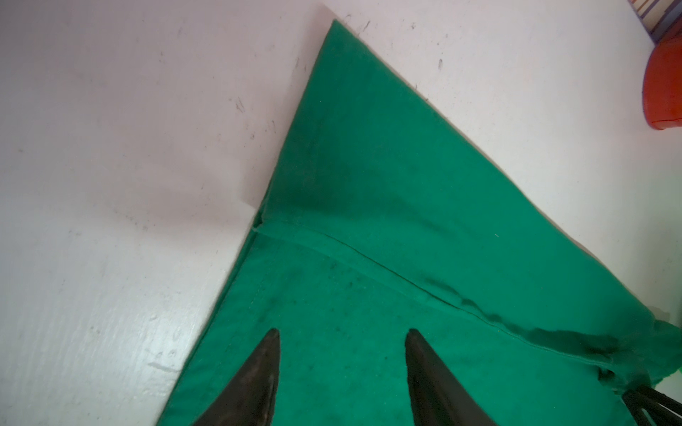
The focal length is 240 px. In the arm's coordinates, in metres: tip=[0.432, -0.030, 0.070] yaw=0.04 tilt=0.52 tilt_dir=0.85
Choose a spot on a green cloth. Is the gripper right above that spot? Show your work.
Green cloth: at (396, 238)
Going straight down, the gripper lands at: (306, 289)
Error right in the picture: about 0.062 m
Error up in the picture: about 0.025 m
Picture right, in the arm's axes = (cos(yaw), sin(yaw)) = (cos(0.04), sin(0.04)) = (0.999, 0.040)
Picture up, in the arm's axes = (-sin(yaw), cos(yaw)) = (-0.040, 0.999)
Move = error right * picture right + error up * picture up = 0.062 * (0.999, 0.040) + 0.025 * (-0.040, 0.999) = (0.061, 0.027) m
New position = tip + move = (0.432, -0.030) + (0.061, 0.027) = (0.493, -0.003) m
Length of the move = sqrt(0.061^2 + 0.027^2) = 0.067 m
Lined up (within 0.02 m)? 0.067 >= 0.02, so no
